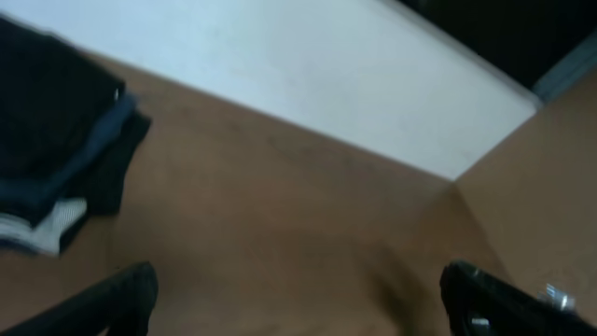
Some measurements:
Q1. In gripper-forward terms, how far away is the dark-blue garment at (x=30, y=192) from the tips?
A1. about 21.4 cm

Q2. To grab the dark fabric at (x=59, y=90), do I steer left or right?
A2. left

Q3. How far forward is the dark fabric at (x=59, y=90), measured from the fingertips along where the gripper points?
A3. about 30.7 cm

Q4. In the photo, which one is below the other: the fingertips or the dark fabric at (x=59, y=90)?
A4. the fingertips

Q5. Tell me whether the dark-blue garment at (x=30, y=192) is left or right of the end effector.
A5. left

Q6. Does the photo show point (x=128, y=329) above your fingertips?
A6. no

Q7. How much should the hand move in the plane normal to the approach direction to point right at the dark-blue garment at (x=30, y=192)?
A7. left: 29.9 cm, down: 9.7 cm

